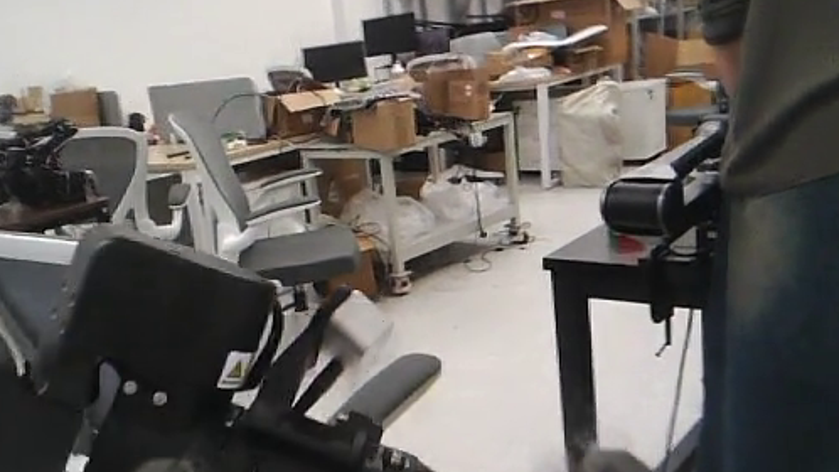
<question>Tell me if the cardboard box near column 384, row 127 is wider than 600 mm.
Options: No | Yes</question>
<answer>No</answer>
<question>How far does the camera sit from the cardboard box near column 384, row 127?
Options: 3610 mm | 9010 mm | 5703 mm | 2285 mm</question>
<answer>3610 mm</answer>
